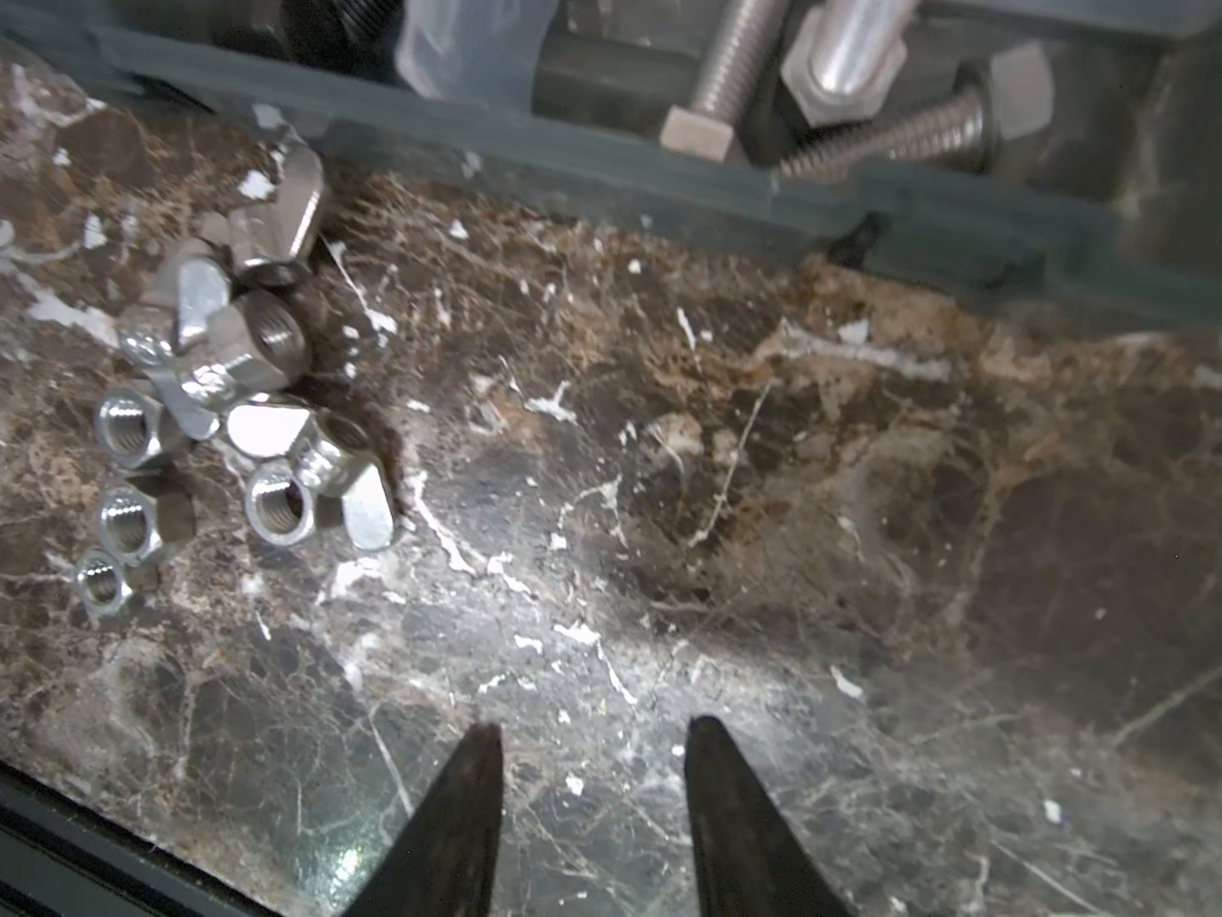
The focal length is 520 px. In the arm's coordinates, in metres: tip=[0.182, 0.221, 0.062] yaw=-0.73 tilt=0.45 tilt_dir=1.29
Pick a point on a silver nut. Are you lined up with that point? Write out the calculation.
Silver nut: pixel (146, 510)
Spot straight below the gripper: (629, 631)
Gap right in the picture ≈ -0.149 m
Gap up in the picture ≈ 0.032 m
Picture right, in the arm's axes = (cos(yaw), sin(yaw)) = (cos(-0.73), sin(-0.73)) = (0.745, -0.667)
Picture up, in the arm's axes = (-sin(yaw), cos(yaw)) = (0.667, 0.745)
Move = gap right · picture right + gap up · picture up = -0.149 · (0.745, -0.667) + 0.032 · (0.667, 0.745) = (-0.090, 0.123) m
Goal = tip + move = (0.182, 0.221) + (-0.090, 0.123) = (0.092, 0.344) m
Distance to move = √((-0.090)² + 0.123²) = 0.152 m
Lined up (within 0.02 m)? 0.152 ≥ 0.02, so no
